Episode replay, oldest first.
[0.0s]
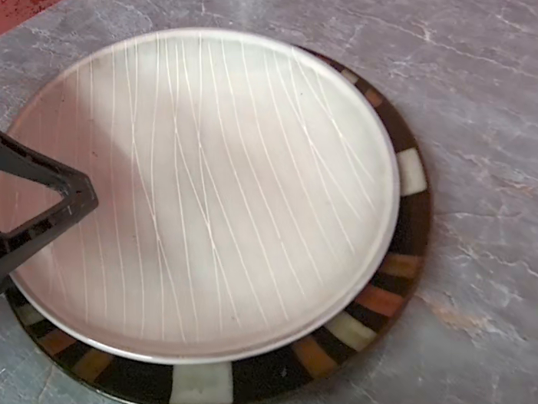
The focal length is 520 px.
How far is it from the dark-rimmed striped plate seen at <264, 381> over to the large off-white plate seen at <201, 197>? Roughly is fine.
around 101 mm
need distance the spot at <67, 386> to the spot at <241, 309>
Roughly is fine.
around 88 mm
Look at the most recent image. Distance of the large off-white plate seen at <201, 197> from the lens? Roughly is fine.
around 276 mm
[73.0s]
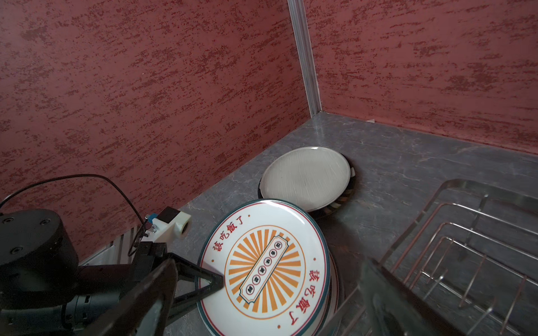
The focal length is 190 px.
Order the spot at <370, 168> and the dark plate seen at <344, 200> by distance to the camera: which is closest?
the dark plate seen at <344, 200>
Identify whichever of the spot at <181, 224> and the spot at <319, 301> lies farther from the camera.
the spot at <181, 224>
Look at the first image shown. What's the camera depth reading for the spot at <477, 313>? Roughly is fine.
around 261 mm
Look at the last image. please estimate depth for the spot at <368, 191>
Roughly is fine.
around 386 mm
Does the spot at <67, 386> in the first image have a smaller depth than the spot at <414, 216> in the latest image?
yes
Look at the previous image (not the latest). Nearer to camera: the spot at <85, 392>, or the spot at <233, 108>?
the spot at <85, 392>
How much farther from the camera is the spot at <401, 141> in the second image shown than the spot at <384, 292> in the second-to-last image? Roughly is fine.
221 mm
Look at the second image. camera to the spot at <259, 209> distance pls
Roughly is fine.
around 311 mm
